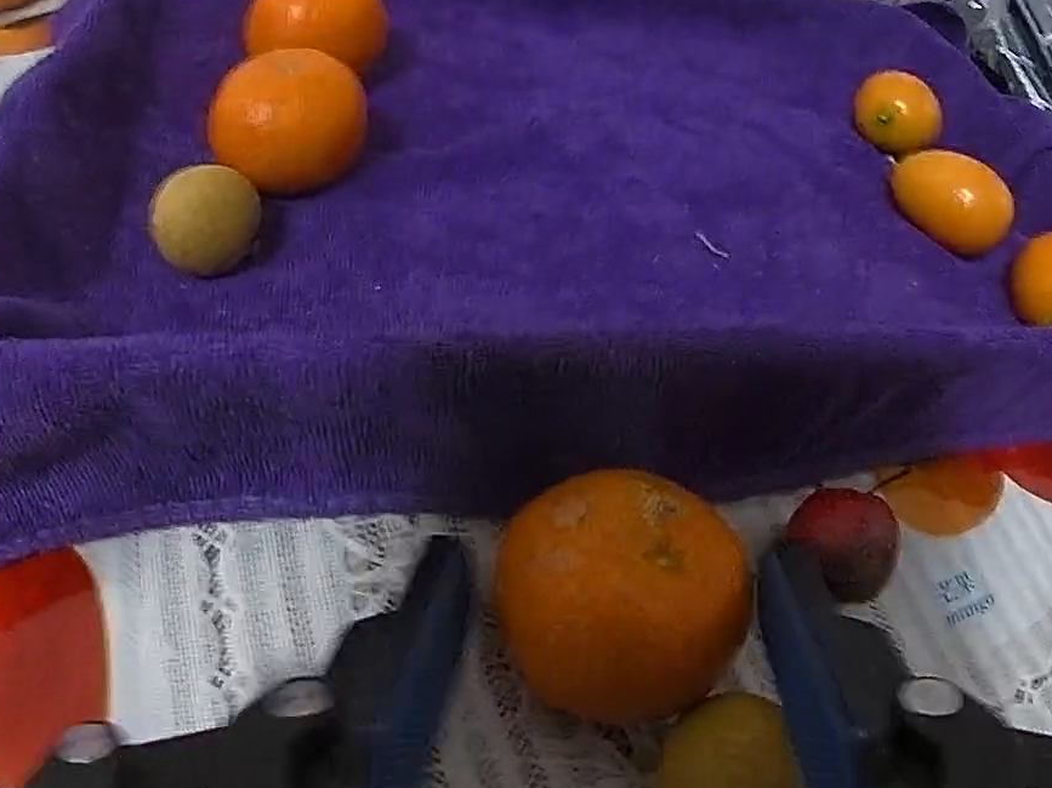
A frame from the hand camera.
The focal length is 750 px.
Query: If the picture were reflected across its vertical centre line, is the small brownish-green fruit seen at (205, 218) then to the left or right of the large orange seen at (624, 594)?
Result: right
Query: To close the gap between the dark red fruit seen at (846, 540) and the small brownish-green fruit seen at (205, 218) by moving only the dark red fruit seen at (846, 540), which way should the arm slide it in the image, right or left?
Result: left
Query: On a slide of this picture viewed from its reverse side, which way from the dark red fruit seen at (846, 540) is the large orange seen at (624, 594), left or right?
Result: right
